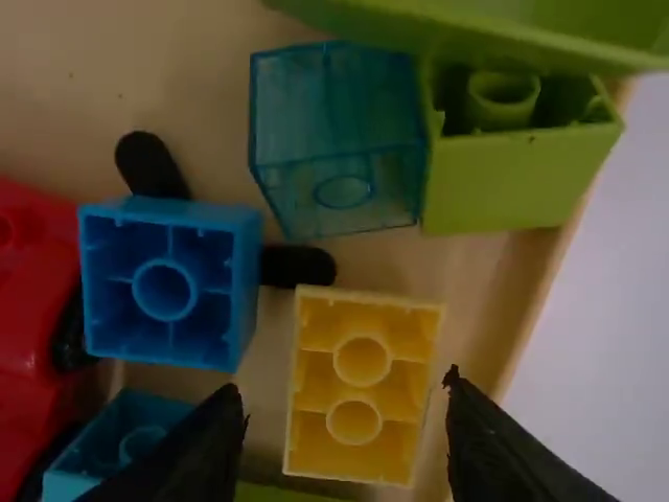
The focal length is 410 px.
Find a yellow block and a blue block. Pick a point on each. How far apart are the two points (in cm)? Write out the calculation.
Yellow block: at (361, 388), depth ≈ 9.4 cm
Blue block: at (247, 292), depth ≈ 9.0 cm
Difference in the image plane ≈ 3.4 cm
Depth difference = 9.4 - 9.0 = 0.4 cm
Distance = √(difference in the image plane² + depth difference²) = √(3.4² + 0.4²) = 3.4 cm
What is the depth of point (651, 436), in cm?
12.1
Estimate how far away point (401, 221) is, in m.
0.094
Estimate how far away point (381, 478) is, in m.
0.093
